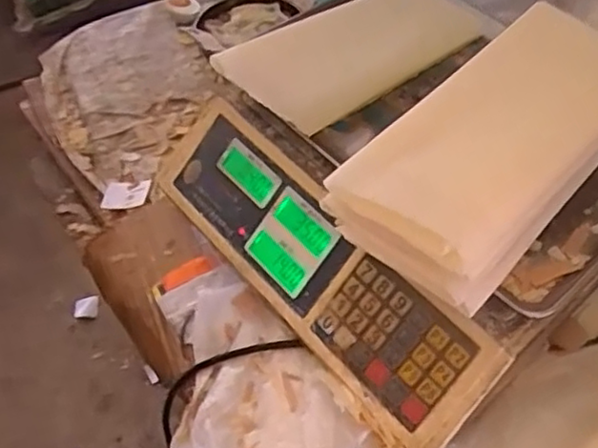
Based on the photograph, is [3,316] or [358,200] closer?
[358,200]

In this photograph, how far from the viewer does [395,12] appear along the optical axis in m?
0.546

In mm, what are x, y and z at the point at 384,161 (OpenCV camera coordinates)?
(54, -39, 397)

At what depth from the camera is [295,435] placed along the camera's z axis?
45.5cm

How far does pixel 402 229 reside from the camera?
0.362 metres

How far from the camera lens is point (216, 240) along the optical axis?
21.33 inches

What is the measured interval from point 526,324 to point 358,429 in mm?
134

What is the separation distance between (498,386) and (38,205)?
1.023 meters

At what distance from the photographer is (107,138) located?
71.1 centimetres

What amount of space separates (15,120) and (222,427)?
3.712 ft

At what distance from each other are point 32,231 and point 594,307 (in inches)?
39.37

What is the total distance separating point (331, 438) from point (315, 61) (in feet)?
0.914

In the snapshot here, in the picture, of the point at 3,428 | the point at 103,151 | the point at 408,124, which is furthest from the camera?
the point at 3,428

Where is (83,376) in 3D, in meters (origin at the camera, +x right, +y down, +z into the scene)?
(-0.331, 0.235, 1.046)

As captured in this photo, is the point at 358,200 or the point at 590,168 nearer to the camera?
the point at 358,200

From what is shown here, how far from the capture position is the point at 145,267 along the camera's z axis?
59.7 cm

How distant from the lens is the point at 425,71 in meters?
0.530

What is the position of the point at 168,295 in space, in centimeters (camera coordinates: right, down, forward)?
(-10.9, 6.0, 55.7)

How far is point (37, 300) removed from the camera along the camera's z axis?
1122 millimetres

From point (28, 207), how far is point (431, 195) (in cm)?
102.9

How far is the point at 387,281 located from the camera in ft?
1.475

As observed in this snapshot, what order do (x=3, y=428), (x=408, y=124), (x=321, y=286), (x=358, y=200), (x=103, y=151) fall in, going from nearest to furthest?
1. (x=358, y=200)
2. (x=408, y=124)
3. (x=321, y=286)
4. (x=103, y=151)
5. (x=3, y=428)

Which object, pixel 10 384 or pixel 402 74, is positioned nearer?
pixel 402 74
